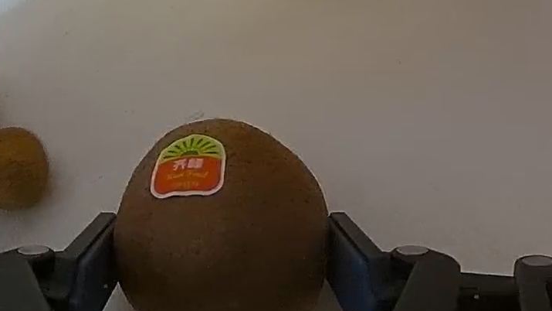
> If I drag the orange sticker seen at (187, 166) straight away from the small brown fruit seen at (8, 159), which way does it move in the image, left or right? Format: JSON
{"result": "right"}
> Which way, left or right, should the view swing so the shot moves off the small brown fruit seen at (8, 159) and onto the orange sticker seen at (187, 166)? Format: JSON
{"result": "right"}
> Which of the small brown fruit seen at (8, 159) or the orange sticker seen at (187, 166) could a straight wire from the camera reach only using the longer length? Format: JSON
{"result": "the small brown fruit"}
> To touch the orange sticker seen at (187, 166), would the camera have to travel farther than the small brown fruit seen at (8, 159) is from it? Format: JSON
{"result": "no"}
